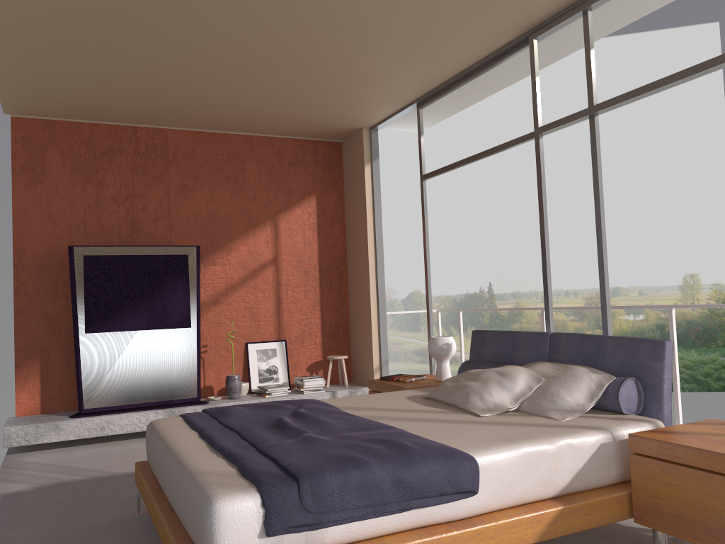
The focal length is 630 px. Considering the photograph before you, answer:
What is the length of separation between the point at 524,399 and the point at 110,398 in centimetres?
405

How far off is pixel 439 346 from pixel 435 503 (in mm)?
2433

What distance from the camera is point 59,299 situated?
241 inches

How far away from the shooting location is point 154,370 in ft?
19.8

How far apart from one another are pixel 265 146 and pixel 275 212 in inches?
30.1

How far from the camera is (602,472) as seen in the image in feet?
9.28

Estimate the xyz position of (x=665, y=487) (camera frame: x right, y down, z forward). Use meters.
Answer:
(1.26, 0.90, 2.61)

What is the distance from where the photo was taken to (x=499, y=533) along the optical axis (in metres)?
2.50

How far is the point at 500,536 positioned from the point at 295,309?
4.89 m

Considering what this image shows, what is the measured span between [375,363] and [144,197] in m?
3.03

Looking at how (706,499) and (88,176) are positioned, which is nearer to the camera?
(706,499)

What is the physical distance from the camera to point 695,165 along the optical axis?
21.7 meters

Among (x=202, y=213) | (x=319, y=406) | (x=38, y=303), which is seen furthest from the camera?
(x=202, y=213)

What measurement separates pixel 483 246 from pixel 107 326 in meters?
18.8

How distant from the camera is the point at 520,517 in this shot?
255cm

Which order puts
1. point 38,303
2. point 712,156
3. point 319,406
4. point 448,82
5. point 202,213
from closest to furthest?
point 319,406 → point 448,82 → point 38,303 → point 202,213 → point 712,156

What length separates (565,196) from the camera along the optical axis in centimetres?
2272

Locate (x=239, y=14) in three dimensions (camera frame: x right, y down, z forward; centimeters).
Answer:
(-82, -172, 420)

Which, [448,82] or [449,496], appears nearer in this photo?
[449,496]

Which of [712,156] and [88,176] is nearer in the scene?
[88,176]

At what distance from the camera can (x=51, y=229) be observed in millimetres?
6142

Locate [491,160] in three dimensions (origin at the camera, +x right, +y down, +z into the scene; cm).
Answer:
(482, -416, 2340)

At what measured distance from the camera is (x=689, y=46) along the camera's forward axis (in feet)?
71.8
